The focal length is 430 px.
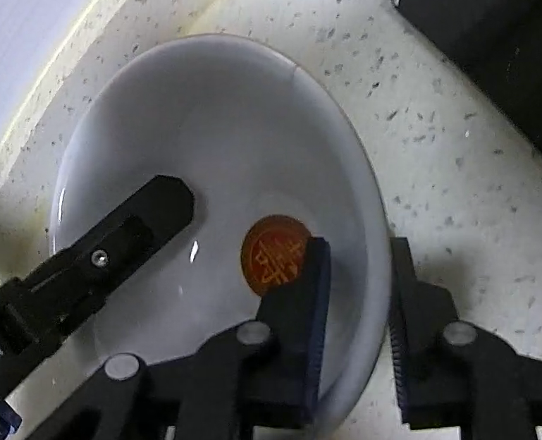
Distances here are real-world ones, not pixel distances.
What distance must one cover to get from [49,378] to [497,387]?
29.0 cm

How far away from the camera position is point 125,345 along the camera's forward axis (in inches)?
6.22

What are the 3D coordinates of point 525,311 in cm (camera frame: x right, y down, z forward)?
(8.9, 3.6, 13.4)

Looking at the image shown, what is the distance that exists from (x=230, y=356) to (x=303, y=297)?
0.026m

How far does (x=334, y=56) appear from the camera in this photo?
17.4 cm

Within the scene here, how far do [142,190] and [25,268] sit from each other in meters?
0.142

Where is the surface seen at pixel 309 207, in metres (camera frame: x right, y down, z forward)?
(0.013, -0.004, 0.142)

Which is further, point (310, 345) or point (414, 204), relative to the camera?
point (414, 204)

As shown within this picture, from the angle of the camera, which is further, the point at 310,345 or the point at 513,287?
the point at 513,287

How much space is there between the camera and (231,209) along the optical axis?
16.0 cm

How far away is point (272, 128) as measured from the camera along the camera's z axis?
13.8 centimetres

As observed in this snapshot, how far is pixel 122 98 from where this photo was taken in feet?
0.476

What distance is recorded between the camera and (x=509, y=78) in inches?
5.28

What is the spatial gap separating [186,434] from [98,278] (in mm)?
91

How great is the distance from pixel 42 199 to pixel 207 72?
141mm

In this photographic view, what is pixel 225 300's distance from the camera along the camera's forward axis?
0.163 meters

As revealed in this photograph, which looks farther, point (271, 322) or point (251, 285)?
point (251, 285)

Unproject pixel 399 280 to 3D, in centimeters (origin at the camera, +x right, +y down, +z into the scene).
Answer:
(3.0, 1.5, 10.1)

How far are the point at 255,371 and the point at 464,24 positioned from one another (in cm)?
14.4

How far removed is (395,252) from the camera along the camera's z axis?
0.112m

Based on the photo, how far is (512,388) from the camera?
62 mm
